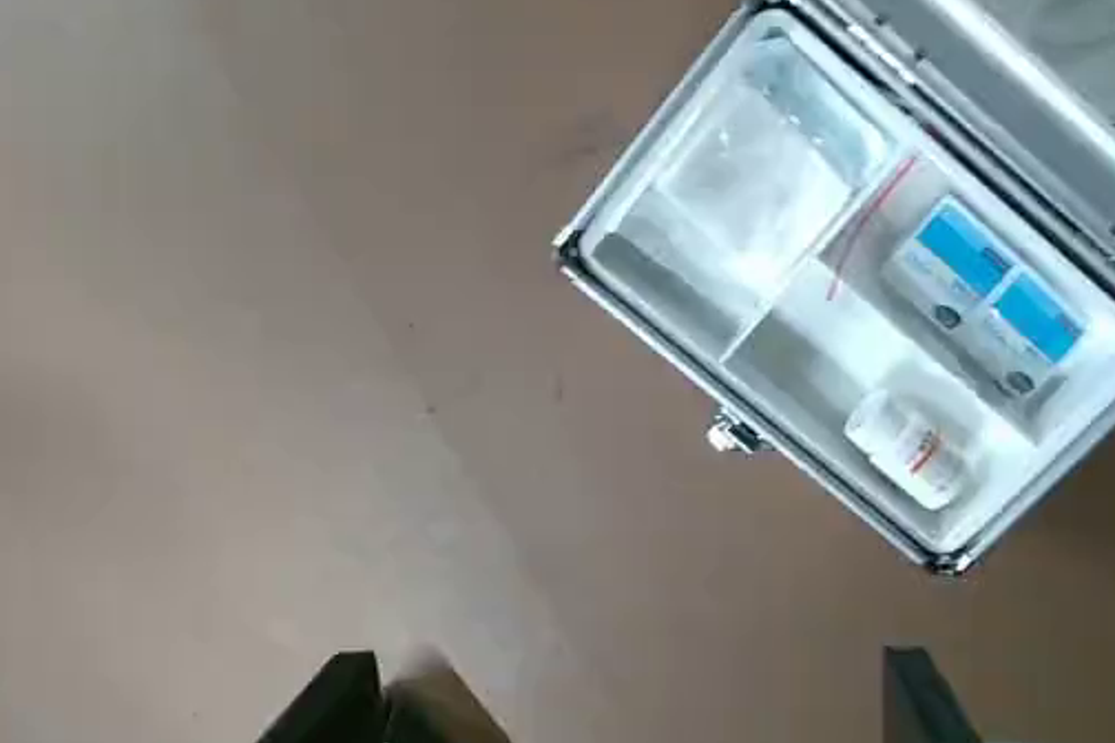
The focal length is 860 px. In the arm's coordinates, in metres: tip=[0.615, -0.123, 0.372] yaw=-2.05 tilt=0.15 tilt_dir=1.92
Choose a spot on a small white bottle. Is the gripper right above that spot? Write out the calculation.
Small white bottle: at (908, 447)
Going straight down, the gripper lands at: (726, 347)
Gap right in the picture: about 0.088 m
Gap up in the picture: about -0.048 m
Picture right, in the arm's axes = (cos(yaw), sin(yaw)) = (cos(-2.05), sin(-2.05)) = (-0.461, -0.887)
Picture up, in the arm's axes = (-sin(yaw), cos(yaw)) = (0.887, -0.461)
Move = gap right * picture right + gap up * picture up = 0.088 * (-0.461, -0.887) + (-0.048) * (0.887, -0.461) = (-0.083, -0.056) m
Goal = tip + move = (0.615, -0.123) + (-0.083, -0.056) = (0.532, -0.179) m
Distance to move = sqrt((-0.083)^2 + (-0.056)^2) = 0.100 m
Lined up (within 0.02 m)? 0.100 >= 0.02, so no
